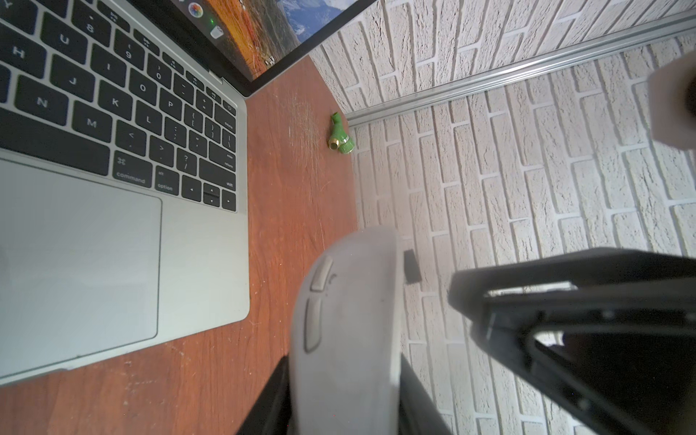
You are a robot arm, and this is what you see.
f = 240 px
Q: Range to pixel <533, 98>?
[A] 23.0 centimeters [B] 60.5 centimeters [C] 37.3 centimeters
A: [B]
Q: What depth does the camera see pixel <226, 368> at?
[A] 21.0 centimeters [B] 36.9 centimeters
A: [A]
Q: Tell me if pixel <259, 200> is nearer to the camera than 10 centimeters.
[A] No [B] Yes
A: [A]
Q: Along the viewing direction, how far away is pixel <607, 29>?
[A] 86.1 centimeters [B] 54.1 centimeters
A: [B]
Q: What depth does the camera see pixel <585, 140> at?
[A] 78.8 centimeters [B] 39.0 centimeters [C] 55.5 centimeters [D] 111.9 centimeters
A: [C]
